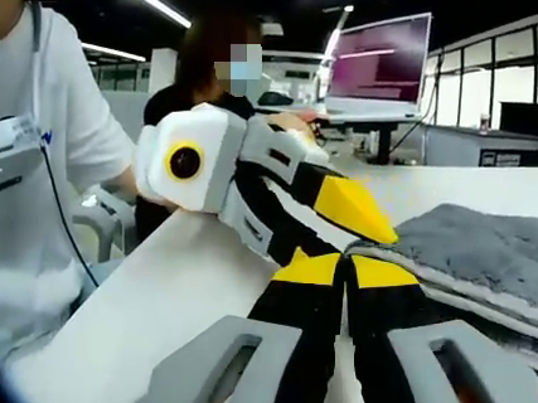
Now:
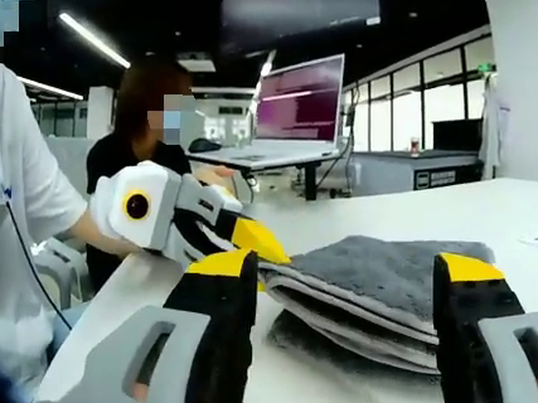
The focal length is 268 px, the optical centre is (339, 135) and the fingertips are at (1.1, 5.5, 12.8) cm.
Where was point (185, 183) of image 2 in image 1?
[252, 129]
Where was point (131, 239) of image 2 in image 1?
[176, 202]
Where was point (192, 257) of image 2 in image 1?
[255, 230]
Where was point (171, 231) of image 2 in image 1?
[231, 192]
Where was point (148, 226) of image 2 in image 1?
[199, 185]
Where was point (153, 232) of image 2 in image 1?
[206, 193]
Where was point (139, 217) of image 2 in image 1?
[187, 176]
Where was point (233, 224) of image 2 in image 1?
[319, 184]
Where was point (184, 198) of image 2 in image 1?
[250, 148]
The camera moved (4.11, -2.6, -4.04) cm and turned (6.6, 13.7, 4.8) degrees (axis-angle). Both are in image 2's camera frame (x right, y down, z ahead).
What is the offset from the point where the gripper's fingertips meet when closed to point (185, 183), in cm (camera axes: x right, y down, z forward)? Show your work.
In image 1: (252, 129)
Lens distortion: too large to triangulate
Depth ≈ 21.9 cm
Right of the camera ≈ -14.5 cm
Down from the camera ≈ 4.5 cm
From the fingertips = (right, down, depth) - fingertips = (-14.5, 4.5, 21.9) - (1.1, 5.5, 12.8) = (-15.6, -1.0, 9.1) cm
Would closing now pinch that exact spot? no
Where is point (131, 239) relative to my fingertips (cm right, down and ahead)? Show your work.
In image 1: (176, 202)
Lens distortion: too large to triangulate
Depth ≈ 16.6 cm
Right of the camera ≈ -18.0 cm
Down from the camera ≈ 9.1 cm
From the fingertips = (right, down, depth) - fingertips = (-18.0, 9.1, 16.6) - (1.1, 5.5, 12.8) = (-19.1, 3.6, 3.8) cm
Would closing now pinch that exact spot? no
